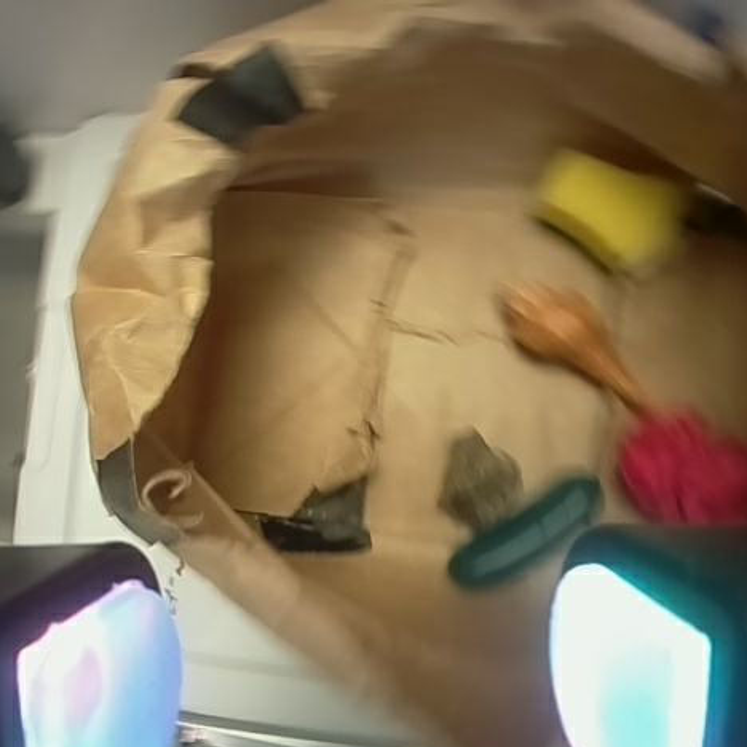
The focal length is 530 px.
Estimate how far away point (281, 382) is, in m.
0.25
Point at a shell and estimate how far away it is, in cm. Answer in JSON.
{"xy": [569, 335], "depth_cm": 21.9}
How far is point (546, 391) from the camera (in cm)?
23.9
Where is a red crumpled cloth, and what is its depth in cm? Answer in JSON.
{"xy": [690, 473], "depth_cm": 19.5}
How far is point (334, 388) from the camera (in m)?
0.24
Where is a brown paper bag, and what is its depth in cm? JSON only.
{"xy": [122, 320], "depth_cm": 14.8}
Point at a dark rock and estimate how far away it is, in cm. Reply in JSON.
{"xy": [478, 478], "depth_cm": 21.3}
